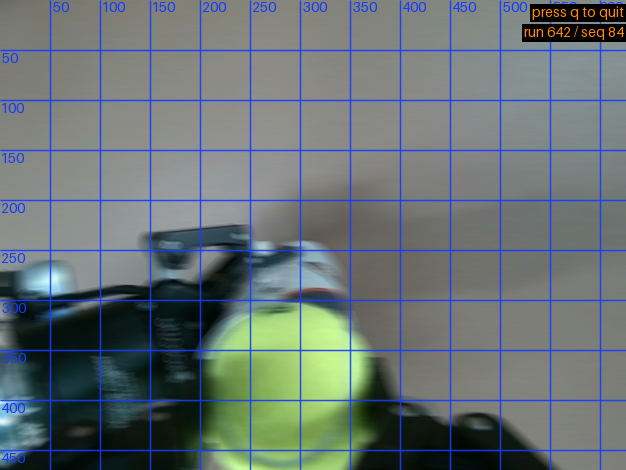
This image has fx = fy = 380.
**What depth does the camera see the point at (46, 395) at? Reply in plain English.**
Roughly 16.1 cm.

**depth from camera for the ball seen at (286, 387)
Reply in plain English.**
Its depth is about 12.9 cm.

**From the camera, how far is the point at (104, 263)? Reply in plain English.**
It's about 48.0 cm away.

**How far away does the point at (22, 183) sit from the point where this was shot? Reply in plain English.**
Somewhere near 49.6 cm.

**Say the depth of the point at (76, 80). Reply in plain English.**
Maybe 43.8 cm.

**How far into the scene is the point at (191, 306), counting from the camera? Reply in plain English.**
It's about 23.1 cm away.

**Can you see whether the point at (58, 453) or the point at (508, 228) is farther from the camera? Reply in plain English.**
The point at (508, 228) is more distant.

